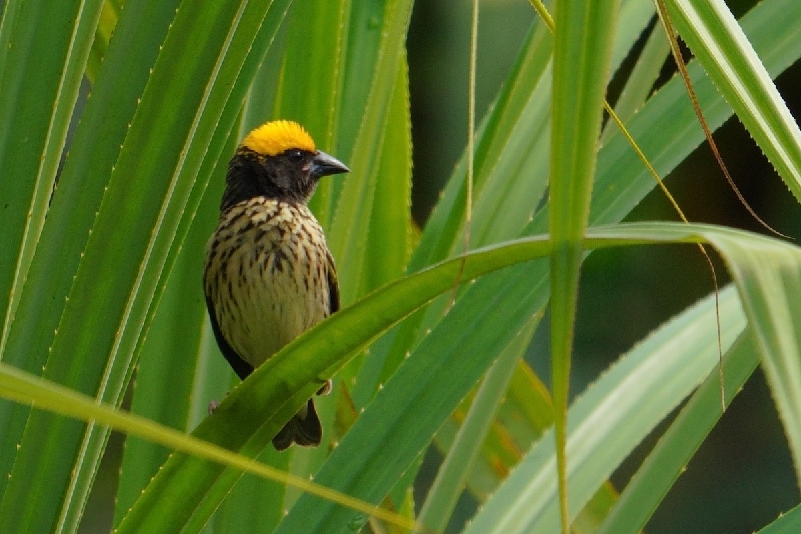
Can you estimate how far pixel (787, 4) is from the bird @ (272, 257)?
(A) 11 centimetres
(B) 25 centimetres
B
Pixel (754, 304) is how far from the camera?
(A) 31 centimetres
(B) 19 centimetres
A
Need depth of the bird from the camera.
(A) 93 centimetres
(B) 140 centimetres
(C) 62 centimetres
C
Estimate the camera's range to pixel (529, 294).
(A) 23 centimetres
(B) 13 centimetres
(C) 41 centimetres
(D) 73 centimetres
C
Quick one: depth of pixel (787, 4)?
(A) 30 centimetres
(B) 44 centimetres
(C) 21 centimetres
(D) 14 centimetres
B
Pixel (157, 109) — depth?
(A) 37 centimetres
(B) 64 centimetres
A
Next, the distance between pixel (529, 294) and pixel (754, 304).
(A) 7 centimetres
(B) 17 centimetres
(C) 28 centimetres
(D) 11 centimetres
D
